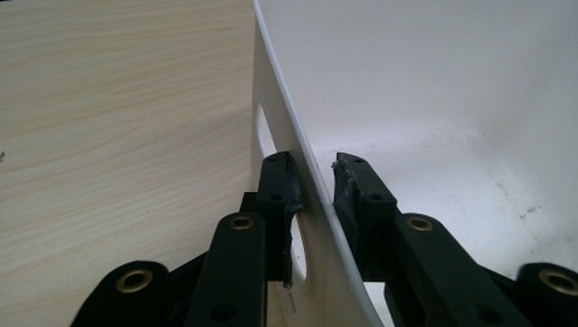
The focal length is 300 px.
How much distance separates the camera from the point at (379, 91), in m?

~0.247 meters

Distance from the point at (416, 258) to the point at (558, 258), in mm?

~247 millimeters

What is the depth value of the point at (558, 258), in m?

~0.224 meters

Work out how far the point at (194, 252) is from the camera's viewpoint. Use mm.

~204 millimeters

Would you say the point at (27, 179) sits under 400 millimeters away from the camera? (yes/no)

yes

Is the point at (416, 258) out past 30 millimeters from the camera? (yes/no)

yes

